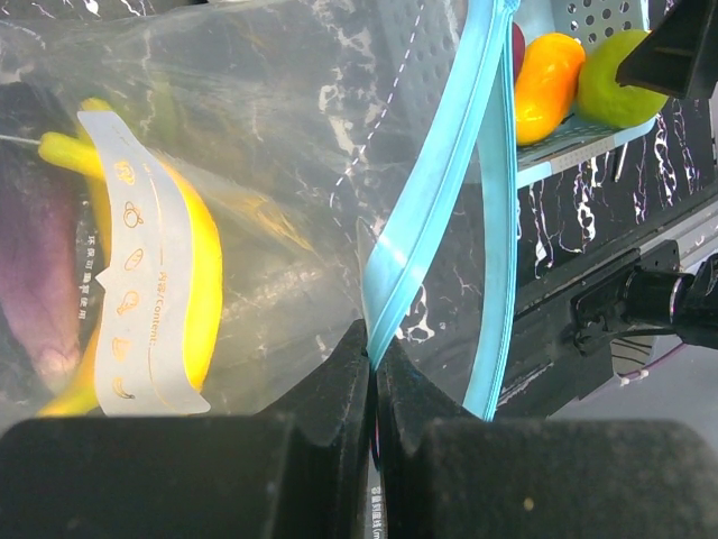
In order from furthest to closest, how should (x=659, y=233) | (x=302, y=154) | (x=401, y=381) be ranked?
1. (x=659, y=233)
2. (x=302, y=154)
3. (x=401, y=381)

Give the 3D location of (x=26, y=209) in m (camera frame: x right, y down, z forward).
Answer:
(-0.180, -0.033, 0.269)

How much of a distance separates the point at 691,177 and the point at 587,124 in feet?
1.007

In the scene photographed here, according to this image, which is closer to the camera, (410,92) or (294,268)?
(294,268)

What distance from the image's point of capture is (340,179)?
0.361 metres

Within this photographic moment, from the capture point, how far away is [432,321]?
0.416 meters

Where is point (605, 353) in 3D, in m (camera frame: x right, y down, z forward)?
(0.281, 0.095, 0.538)

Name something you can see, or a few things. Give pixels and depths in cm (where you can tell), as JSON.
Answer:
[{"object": "bag", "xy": [294, 145], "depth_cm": 34.2}, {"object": "blue zipper strip", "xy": [434, 198]}, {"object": "banana", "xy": [202, 264]}, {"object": "purple eggplant", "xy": [25, 254], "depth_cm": 26.9}]

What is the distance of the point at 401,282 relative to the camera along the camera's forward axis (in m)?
0.103

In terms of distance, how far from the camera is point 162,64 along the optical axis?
11.68 inches

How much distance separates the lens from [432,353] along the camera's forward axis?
421 millimetres

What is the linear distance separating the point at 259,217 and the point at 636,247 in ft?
1.474

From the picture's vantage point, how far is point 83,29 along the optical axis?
0.276m

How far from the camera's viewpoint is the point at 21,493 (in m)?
0.031

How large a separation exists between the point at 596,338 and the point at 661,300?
7.7 centimetres

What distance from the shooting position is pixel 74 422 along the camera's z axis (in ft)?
0.112

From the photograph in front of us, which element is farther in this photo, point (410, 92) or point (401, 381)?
point (410, 92)

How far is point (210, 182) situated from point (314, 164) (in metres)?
0.076
